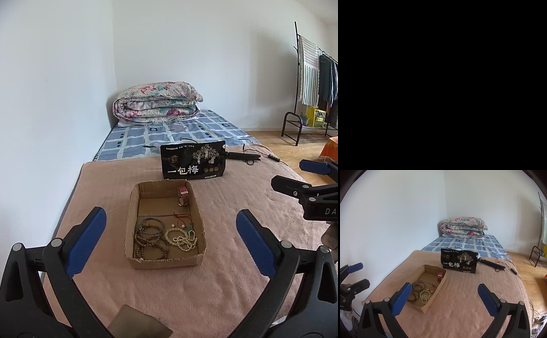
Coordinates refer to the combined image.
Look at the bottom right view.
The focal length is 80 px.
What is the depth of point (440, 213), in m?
1.225
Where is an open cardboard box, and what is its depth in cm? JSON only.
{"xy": [441, 282], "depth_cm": 36.9}
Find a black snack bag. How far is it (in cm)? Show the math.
Pixel: (459, 262)
Edge pixels: (440, 255), (477, 263)
Apparent size = sqrt((477 - 440)**2 + (263 - 255)**2) = 38 px
Real size ~ 23.7 cm
Depth = focal length * real size / apparent size = 80 * 23.7 / 38 = 49.9 cm
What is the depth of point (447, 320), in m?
0.255
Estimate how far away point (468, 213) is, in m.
1.374
